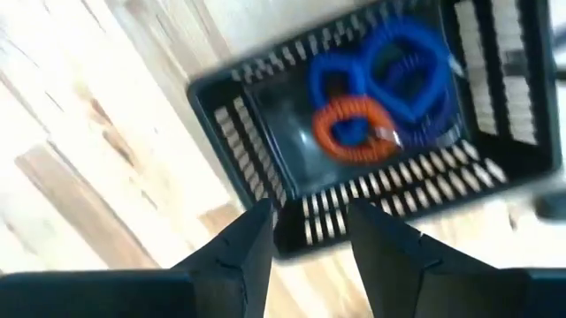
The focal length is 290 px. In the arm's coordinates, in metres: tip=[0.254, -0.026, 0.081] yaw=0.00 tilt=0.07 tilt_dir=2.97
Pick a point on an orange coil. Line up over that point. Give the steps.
Orange coil: pixel (347, 107)
Going straight down, the gripper lands at: (313, 140)
Offset right in the picture ~ 0.017 m
Offset up in the picture ~ 0.027 m
Picture right, in the arm's axes = (cos(yaw), sin(yaw)) = (cos(0.00), sin(0.00)) = (1.000, 0.000)
Picture up, in the arm's axes = (-sin(yaw), cos(yaw)) = (0.000, 1.000)
Move = offset right * picture right + offset up * picture up = 0.017 * (1.000, 0.000) + 0.027 * (0.000, 1.000) = (0.017, 0.027) m
Target = tip + move = (0.254, -0.026) + (0.017, 0.027) = (0.271, 0.001) m
Length of the move = sqrt(0.017**2 + 0.027**2) = 0.032 m
Already lined up (within 0.02 m)? 0.032 >= 0.02, so no
